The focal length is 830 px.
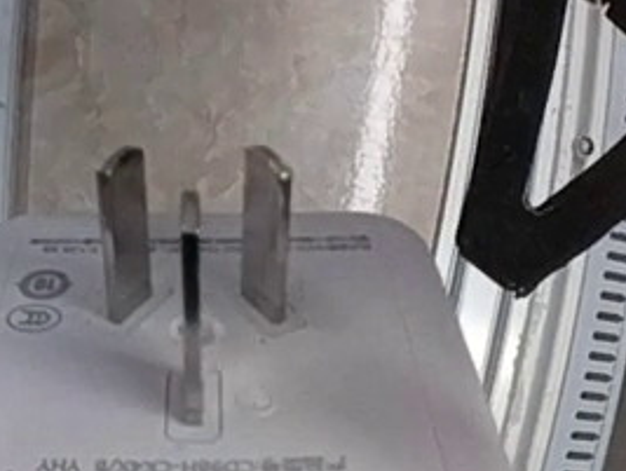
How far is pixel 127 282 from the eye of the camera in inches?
3.15

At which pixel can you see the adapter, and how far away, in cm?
(191, 448), 6.5 cm

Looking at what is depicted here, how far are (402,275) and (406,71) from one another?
0.335 metres

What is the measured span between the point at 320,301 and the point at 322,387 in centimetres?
1.3

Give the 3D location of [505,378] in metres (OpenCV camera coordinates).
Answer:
(0.100, 0.075, 0.421)

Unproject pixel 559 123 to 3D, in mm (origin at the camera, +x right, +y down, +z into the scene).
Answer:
(133, -57, 430)

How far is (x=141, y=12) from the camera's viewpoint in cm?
37.8

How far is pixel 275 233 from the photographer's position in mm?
81

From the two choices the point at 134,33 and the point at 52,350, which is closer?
the point at 52,350

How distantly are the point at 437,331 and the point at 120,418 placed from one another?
33mm

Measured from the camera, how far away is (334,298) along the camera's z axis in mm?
85

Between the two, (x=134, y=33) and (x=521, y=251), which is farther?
(x=134, y=33)

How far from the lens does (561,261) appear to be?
142 mm

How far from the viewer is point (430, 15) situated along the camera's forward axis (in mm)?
416

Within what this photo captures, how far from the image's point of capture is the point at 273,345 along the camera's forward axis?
78 mm

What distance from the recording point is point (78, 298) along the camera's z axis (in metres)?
0.081

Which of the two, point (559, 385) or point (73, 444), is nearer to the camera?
point (73, 444)

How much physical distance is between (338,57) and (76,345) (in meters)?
0.344
